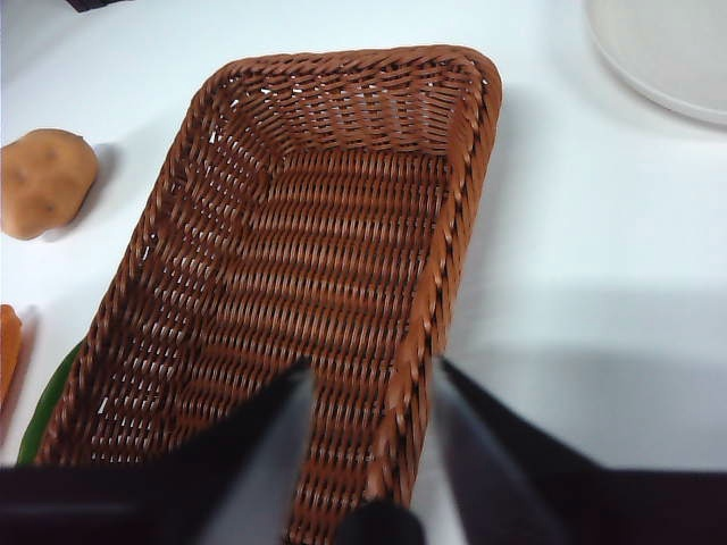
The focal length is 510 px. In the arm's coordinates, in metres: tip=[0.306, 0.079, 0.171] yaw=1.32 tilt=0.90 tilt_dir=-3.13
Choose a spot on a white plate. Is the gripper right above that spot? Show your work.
White plate: pixel (671, 51)
Spot straight below the gripper: (461, 453)
Gap right in the picture ~ 0.143 m
Gap up in the picture ~ 0.215 m
Picture right, in the arm's axes = (cos(yaw), sin(yaw)) = (cos(1.32), sin(1.32)) = (0.248, 0.969)
Picture up, in the arm's axes = (-sin(yaw), cos(yaw)) = (-0.969, 0.248)
Move = gap right * picture right + gap up * picture up = 0.143 * (0.248, 0.969) + 0.215 * (-0.969, 0.248) = (-0.173, 0.192) m
New position = tip + move = (0.306, 0.079) + (-0.173, 0.192) = (0.133, 0.271) m
Length of the move = sqrt((-0.173)**2 + 0.192**2) = 0.258 m
Lined up (within 0.02 m)? 0.258 >= 0.02, so no
